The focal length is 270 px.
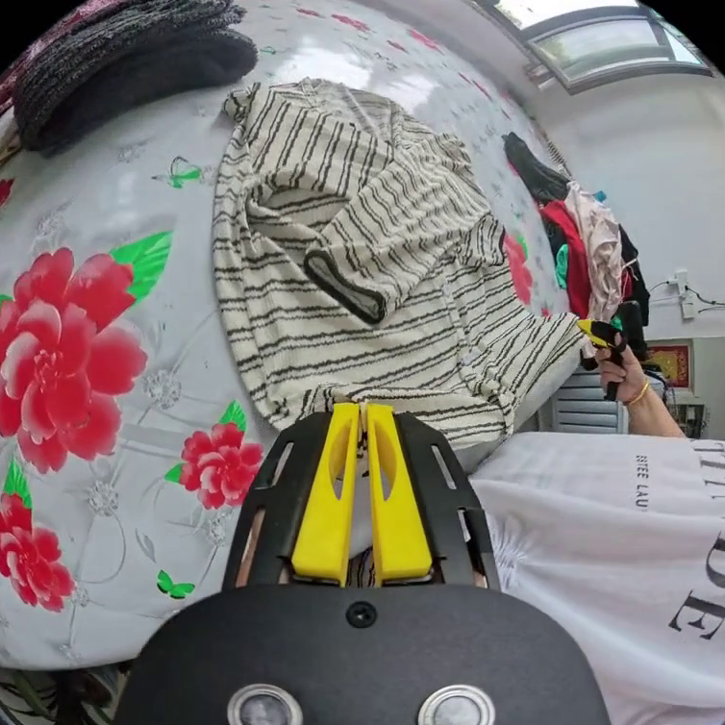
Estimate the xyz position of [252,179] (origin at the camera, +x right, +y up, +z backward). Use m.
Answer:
(-0.097, 0.168, -0.207)

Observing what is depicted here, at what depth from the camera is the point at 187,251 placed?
19.8 cm

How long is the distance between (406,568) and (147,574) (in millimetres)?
243

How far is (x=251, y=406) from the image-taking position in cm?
21.5

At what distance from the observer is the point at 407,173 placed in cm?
31.7

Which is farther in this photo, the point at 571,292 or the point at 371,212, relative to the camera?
the point at 571,292

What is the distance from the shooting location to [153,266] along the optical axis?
181 mm

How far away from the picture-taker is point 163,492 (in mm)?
163

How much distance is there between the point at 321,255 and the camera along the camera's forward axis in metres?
0.249

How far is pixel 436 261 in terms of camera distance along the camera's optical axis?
1.129 ft

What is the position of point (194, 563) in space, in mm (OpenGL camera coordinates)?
(-146, -164, -160)

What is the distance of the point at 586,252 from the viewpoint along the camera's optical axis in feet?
2.153

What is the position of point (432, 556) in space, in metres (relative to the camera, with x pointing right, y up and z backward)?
(0.018, -0.049, -0.057)

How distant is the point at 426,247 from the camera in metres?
0.337

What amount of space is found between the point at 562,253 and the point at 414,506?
91.6 cm

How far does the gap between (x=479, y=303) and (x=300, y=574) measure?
1.374ft

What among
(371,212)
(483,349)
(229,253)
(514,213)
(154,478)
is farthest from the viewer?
(514,213)

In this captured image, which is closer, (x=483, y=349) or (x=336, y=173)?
(x=336, y=173)

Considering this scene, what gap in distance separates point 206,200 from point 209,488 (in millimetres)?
258

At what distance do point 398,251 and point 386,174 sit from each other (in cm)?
10.3

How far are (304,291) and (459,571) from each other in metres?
0.240

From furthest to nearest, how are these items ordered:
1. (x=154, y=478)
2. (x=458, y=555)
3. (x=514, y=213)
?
1. (x=514, y=213)
2. (x=154, y=478)
3. (x=458, y=555)

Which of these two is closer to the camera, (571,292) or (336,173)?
(336,173)
